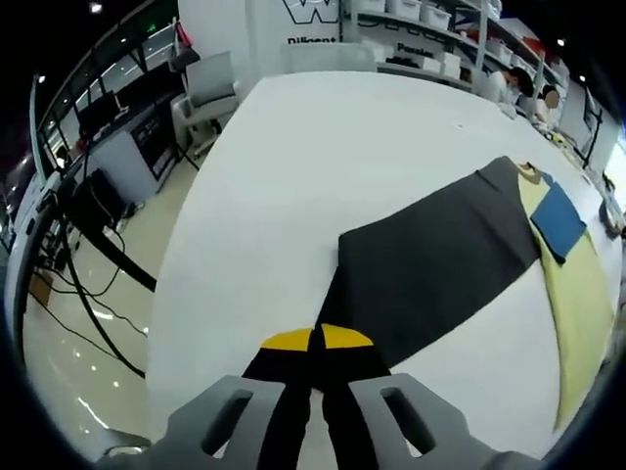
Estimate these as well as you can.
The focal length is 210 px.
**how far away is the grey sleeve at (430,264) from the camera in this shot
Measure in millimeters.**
146mm

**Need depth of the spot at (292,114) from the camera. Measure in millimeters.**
340mm

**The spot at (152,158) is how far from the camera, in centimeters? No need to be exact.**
126cm

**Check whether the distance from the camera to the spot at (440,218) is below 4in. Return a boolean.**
False

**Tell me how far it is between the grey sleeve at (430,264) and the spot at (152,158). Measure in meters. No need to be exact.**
1.99m

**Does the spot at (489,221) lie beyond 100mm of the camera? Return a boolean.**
True

